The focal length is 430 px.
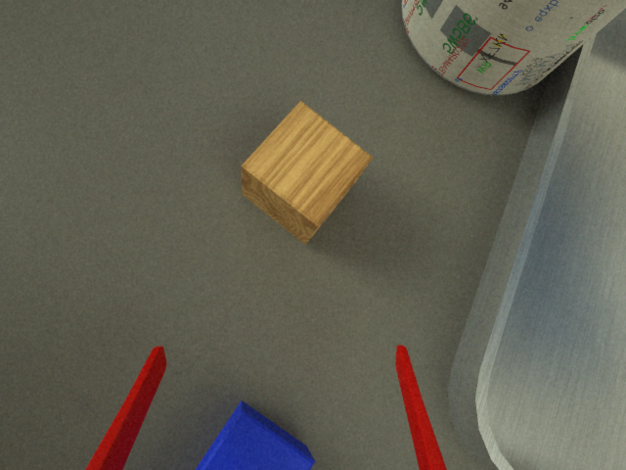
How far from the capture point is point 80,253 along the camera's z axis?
0.144m

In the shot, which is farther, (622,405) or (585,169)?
(585,169)

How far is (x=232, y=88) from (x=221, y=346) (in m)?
0.097

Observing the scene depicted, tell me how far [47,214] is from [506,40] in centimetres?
16.9

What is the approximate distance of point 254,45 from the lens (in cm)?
17.2

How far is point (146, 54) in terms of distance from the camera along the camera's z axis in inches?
6.44

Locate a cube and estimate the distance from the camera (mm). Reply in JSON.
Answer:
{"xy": [302, 171], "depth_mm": 131}

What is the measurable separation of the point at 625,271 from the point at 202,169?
17.1 cm

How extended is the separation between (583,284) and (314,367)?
0.362 ft

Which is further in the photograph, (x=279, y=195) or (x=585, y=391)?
(x=585, y=391)

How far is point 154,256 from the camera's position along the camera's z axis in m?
0.147

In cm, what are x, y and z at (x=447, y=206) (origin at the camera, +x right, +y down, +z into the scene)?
(5.3, -1.1, 16.9)

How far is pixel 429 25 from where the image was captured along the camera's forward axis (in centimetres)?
16.4

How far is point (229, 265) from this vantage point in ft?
0.494

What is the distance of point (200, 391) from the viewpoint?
14.0cm

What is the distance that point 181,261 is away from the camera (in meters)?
0.148

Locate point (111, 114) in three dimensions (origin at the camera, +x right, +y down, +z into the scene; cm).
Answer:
(-7.4, -4.4, 15.6)

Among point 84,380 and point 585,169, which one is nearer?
point 84,380
